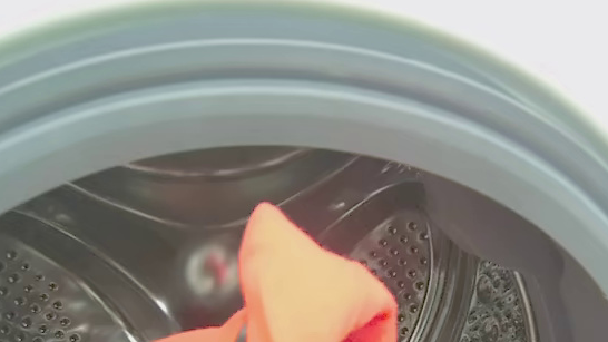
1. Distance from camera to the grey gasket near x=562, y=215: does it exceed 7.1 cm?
yes
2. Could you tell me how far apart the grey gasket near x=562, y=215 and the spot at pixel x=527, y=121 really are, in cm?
2.5
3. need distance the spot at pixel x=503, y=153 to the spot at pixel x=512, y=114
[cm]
0.9
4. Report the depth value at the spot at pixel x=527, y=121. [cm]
12.4
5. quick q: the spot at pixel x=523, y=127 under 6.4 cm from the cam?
no
